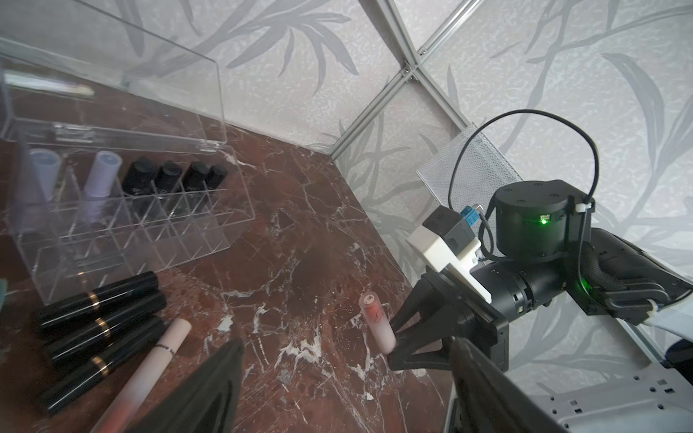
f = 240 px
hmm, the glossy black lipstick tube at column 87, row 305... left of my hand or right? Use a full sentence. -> For alignment with the glossy black lipstick tube at column 87, row 305, the direction of travel is left.
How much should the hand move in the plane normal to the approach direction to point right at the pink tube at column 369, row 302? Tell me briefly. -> It's 2.1cm right and 7.3cm down.
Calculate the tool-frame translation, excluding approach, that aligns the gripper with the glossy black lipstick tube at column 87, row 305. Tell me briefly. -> Go 21.2cm left and 6.4cm down.
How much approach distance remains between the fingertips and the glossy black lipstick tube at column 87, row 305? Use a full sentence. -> Counting only the direction the gripper points, the glossy black lipstick tube at column 87, row 305 is ahead of the jaw tips by 8.5cm.
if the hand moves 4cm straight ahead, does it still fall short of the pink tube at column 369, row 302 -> Yes
